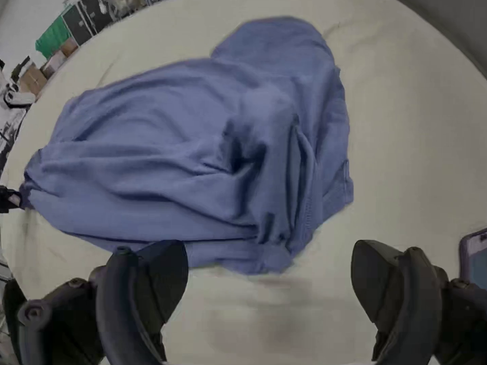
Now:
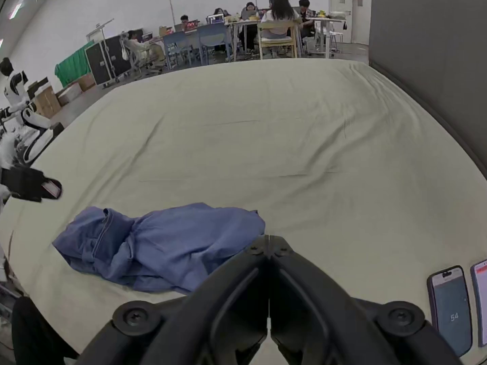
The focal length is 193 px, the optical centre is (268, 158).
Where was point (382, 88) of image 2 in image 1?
[386, 3]
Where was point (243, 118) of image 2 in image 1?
[214, 28]
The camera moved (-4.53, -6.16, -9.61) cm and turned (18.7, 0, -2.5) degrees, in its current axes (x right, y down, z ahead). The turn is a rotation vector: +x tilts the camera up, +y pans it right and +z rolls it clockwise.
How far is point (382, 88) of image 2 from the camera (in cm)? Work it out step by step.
Same point in image 1: (386, 3)
Lens distortion: too large to triangulate
Depth ≈ 72.2 cm
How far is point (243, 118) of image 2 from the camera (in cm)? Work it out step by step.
Same point in image 1: (214, 28)
Lens distortion: too large to triangulate
Depth ≈ 57.2 cm
